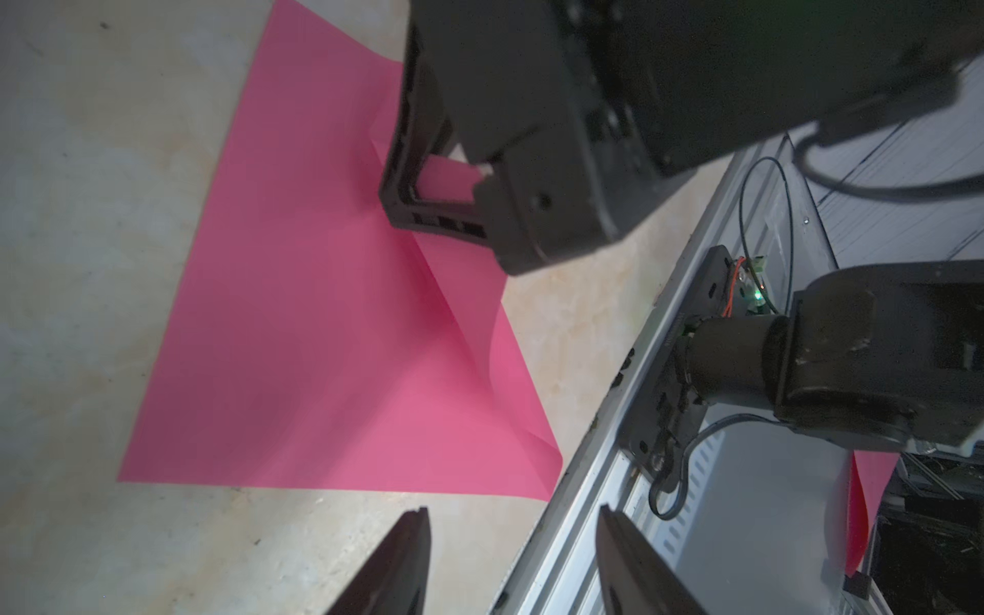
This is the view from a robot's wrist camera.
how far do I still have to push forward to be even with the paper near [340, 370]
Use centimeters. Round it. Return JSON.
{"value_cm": 7}

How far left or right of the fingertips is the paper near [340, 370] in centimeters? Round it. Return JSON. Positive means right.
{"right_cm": -7}

